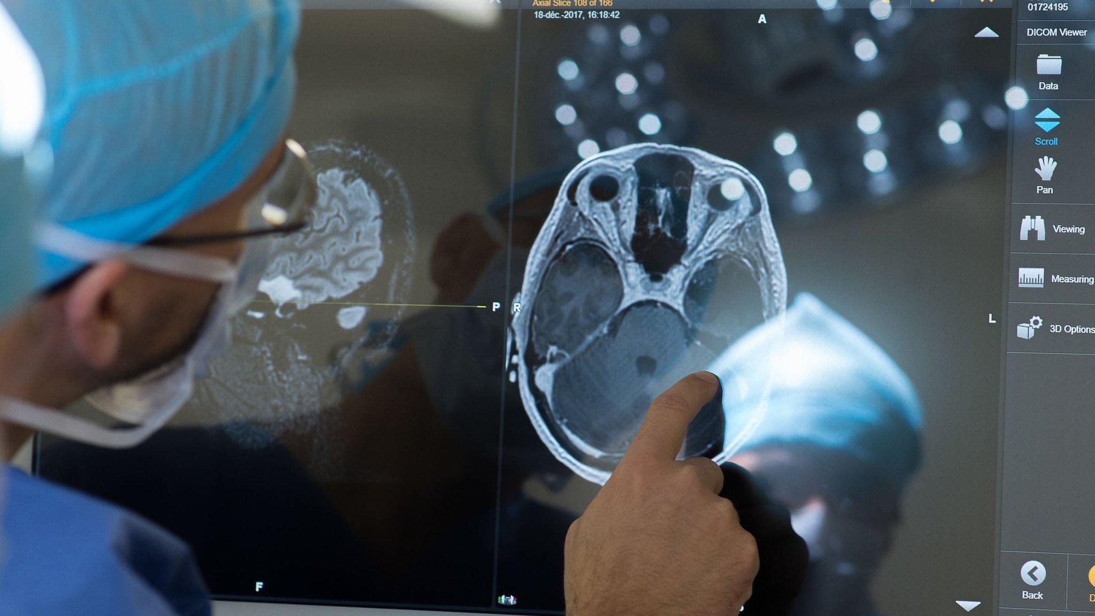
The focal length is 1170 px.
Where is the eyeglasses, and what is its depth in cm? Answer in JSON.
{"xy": [275, 205], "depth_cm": 67.3}
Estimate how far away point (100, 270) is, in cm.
57.5
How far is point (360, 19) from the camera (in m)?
1.002
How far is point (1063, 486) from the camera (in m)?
0.916
